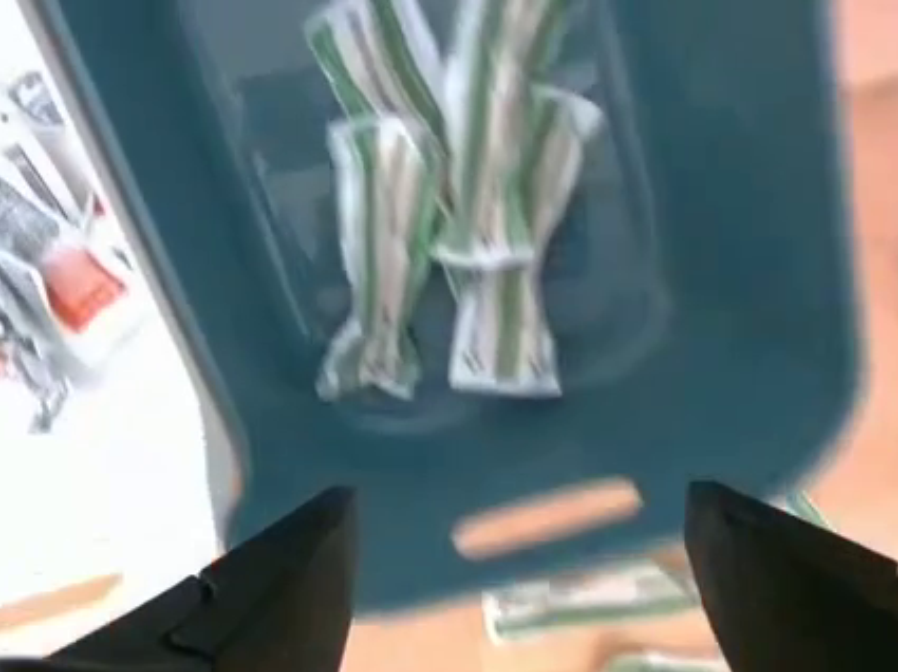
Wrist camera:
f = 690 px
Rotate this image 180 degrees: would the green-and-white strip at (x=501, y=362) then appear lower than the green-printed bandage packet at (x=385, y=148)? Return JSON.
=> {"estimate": "no"}
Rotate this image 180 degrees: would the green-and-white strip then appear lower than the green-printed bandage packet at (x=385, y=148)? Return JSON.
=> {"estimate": "no"}
